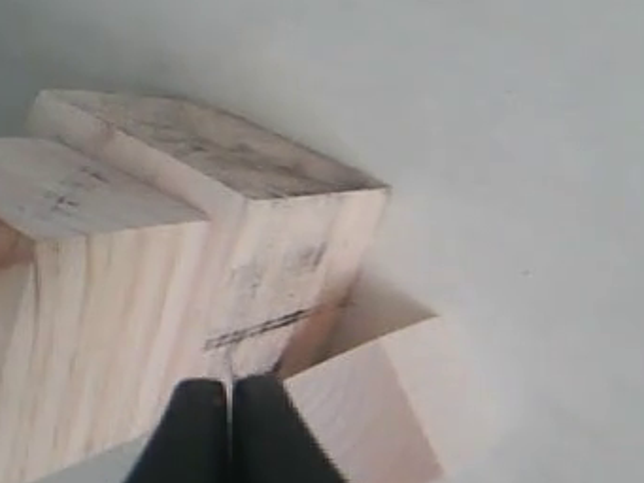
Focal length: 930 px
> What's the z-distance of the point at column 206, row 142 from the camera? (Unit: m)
approx. 0.257 metres
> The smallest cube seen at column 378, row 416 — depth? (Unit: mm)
approx. 252 millimetres
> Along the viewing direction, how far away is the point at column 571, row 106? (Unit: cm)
approx. 26.0 centimetres
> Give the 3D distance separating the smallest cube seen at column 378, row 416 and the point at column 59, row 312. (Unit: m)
approx. 0.099 metres
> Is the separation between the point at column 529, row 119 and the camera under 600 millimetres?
yes
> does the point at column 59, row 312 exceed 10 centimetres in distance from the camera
yes
